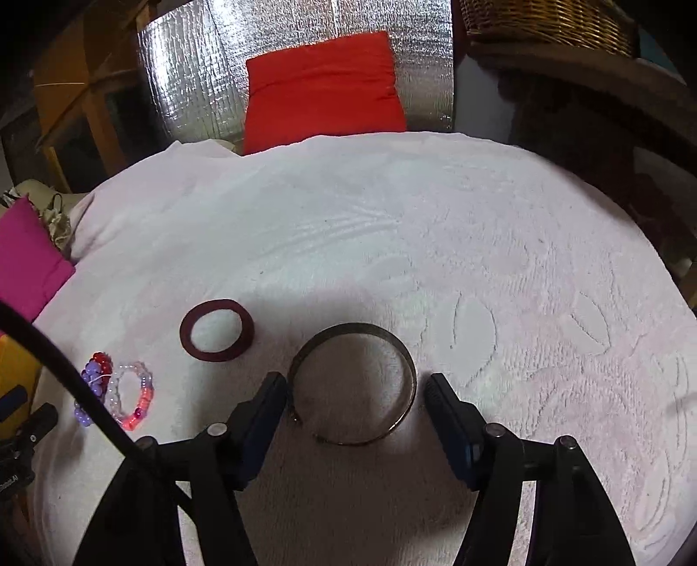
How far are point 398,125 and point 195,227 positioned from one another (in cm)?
52.3

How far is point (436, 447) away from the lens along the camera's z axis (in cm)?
10.4

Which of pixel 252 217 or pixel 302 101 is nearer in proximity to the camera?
pixel 252 217

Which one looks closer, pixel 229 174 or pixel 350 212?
pixel 350 212

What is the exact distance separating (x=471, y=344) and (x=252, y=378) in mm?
120

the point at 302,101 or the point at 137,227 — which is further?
the point at 302,101

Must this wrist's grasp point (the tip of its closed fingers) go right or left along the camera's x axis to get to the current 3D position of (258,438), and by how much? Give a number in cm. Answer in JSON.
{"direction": "left", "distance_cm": 3.3}

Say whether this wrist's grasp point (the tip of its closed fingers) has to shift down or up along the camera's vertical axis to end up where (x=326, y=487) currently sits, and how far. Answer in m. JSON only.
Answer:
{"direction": "down", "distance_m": 0.041}

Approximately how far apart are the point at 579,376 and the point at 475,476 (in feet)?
0.359

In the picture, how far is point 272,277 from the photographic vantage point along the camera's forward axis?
17.9 centimetres

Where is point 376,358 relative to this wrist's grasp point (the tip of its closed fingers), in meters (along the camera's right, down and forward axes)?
(0.011, -0.010, 0.006)

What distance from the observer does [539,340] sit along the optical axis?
131mm

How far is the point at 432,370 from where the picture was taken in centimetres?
12.8

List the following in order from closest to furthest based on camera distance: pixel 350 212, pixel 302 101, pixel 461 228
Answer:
pixel 461 228 < pixel 350 212 < pixel 302 101

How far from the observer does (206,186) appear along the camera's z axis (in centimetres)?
35.9

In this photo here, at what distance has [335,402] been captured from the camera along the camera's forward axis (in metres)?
0.122

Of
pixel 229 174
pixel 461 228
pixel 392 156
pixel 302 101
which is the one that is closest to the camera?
pixel 461 228

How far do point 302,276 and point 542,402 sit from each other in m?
0.164

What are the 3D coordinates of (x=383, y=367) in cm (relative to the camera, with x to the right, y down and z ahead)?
(1.5, 3.0, 13.2)

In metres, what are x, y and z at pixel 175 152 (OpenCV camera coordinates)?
(-0.370, -0.323, 0.399)

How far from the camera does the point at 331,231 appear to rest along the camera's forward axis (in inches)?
8.15

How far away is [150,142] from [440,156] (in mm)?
976

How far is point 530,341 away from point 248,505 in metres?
0.172

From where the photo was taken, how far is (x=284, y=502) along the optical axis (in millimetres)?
92

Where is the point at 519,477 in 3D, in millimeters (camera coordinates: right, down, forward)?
(44, 45, 50)

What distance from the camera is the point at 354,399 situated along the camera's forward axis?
12.2 centimetres

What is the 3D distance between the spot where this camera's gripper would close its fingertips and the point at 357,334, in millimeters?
27
